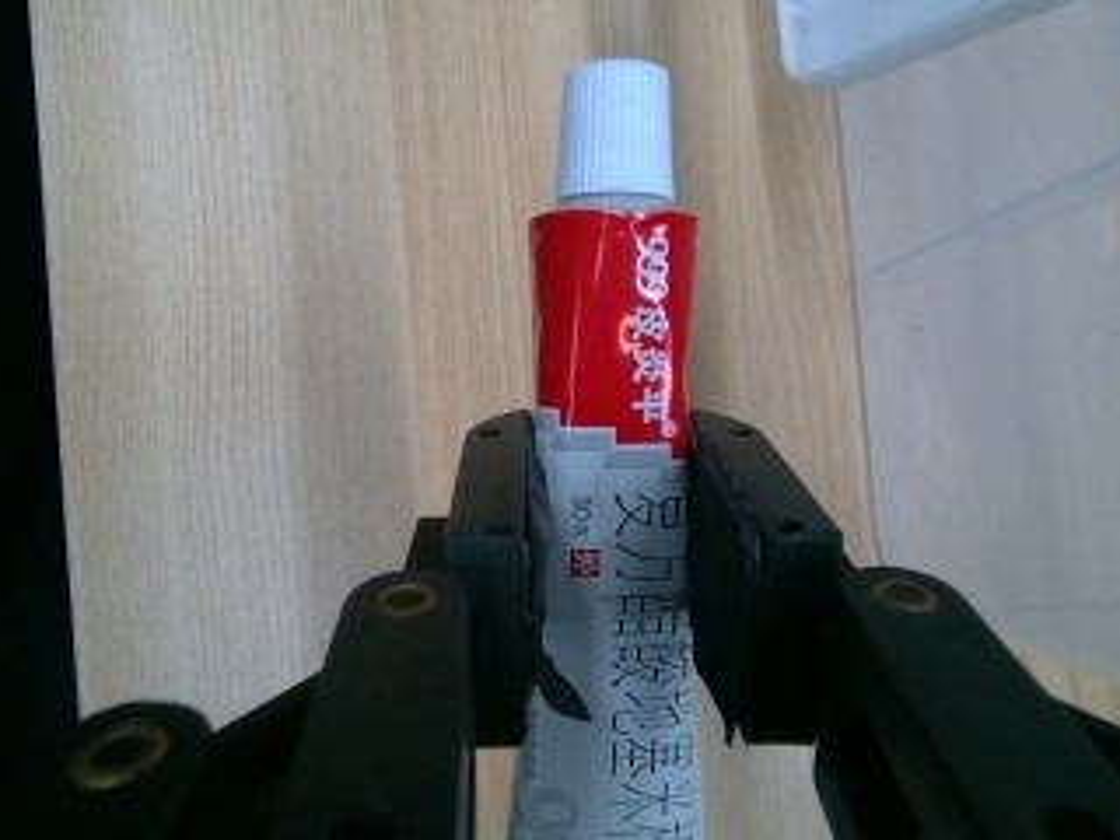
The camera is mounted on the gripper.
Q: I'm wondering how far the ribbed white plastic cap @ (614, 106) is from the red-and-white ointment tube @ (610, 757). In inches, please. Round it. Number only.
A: 3
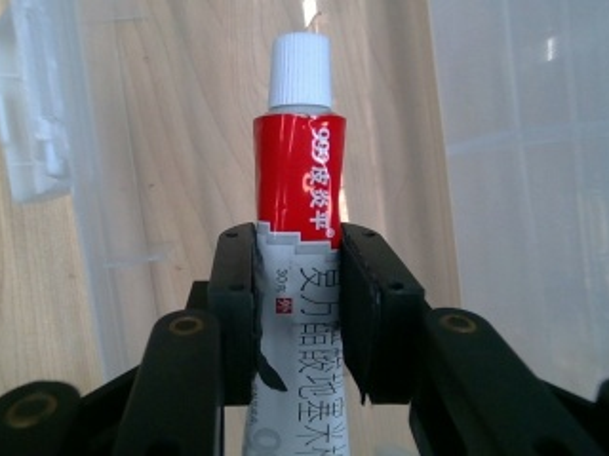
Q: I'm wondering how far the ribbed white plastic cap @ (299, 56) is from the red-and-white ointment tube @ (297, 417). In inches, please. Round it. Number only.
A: 3
